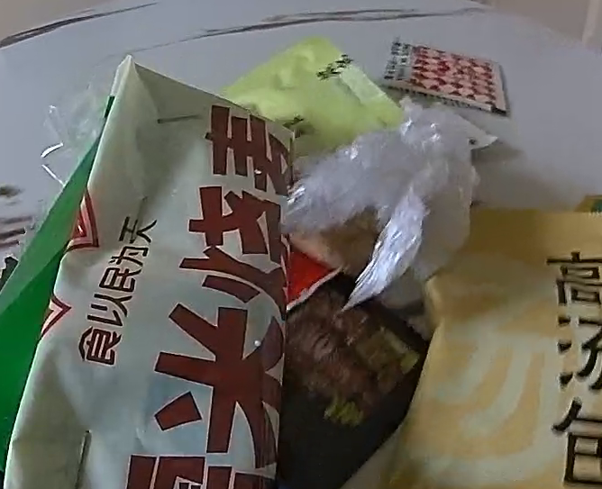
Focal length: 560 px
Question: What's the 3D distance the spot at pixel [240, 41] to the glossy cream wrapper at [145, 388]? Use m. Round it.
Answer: 0.25 metres

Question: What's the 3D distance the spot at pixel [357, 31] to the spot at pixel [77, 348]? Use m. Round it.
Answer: 0.28 metres

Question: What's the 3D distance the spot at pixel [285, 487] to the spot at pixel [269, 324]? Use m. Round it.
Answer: 0.04 metres

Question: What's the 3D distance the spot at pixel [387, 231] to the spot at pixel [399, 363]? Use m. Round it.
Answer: 0.04 metres

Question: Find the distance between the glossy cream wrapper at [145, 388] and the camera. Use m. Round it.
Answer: 0.10 metres

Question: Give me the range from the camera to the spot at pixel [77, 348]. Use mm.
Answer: 102 millimetres

